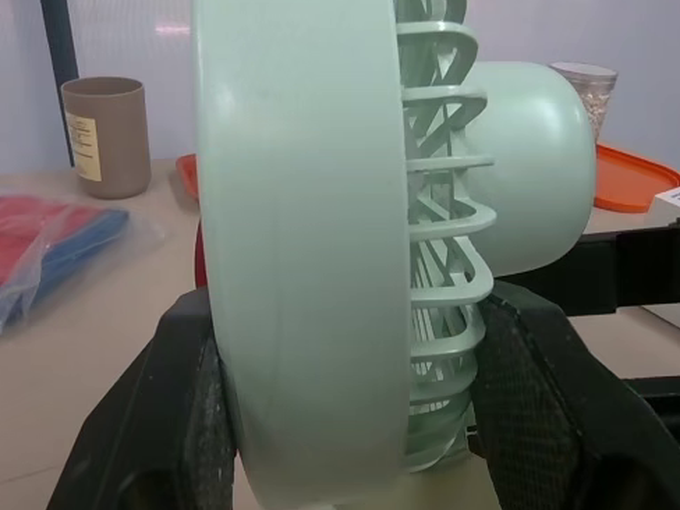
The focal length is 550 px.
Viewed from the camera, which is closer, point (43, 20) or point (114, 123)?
point (114, 123)

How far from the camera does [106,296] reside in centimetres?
37.8

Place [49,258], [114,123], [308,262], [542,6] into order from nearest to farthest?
[308,262] < [49,258] < [114,123] < [542,6]

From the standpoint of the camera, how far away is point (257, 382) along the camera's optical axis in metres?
0.069

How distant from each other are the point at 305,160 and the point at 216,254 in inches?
0.60

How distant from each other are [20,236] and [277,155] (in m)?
0.380

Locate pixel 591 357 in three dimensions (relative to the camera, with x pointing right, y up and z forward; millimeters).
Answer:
(31, -13, 68)

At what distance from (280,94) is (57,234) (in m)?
0.371

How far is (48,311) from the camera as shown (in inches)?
14.04

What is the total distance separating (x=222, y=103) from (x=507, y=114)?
7.2 centimetres

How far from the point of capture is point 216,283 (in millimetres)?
66

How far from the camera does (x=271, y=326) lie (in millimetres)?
66

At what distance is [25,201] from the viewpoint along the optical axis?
1.412 ft

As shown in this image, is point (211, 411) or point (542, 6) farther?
point (542, 6)

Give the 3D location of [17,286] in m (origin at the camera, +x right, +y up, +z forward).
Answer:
(-0.196, -0.019, 0.324)

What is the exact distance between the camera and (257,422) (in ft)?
0.236

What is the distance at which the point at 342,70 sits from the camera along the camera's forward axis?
0.219ft

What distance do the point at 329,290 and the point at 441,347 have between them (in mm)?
25

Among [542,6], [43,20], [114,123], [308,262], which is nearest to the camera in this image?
[308,262]

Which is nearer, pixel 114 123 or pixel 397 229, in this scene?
pixel 397 229

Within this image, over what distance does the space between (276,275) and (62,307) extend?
349 mm

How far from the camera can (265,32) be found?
0.220 feet

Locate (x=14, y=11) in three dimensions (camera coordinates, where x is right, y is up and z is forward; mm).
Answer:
(-360, 269, 590)
